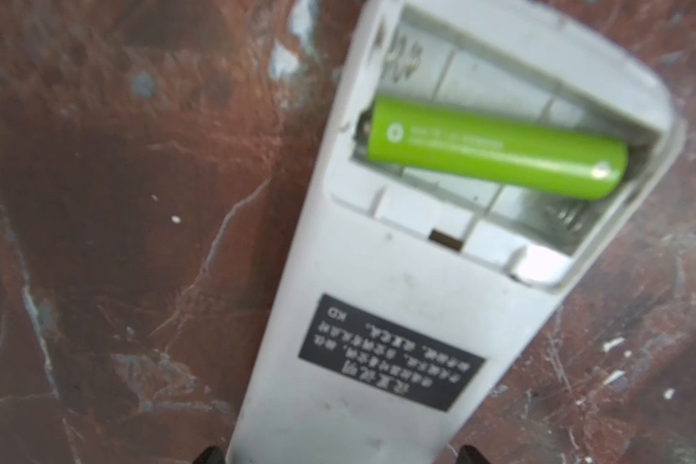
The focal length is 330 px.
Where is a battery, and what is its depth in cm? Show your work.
Location: (442, 139)
Edges: (361, 125), (623, 173)
Span in pixels = √((623 − 361)² + (173 − 125)²) = 266 px
Real span ≈ 4.4 cm
Depth = focal length × real span / span in pixels = 330 × 4.4 / 266 = 5.5 cm
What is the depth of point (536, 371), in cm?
9.2
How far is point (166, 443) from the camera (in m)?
0.120
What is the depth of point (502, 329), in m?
0.067
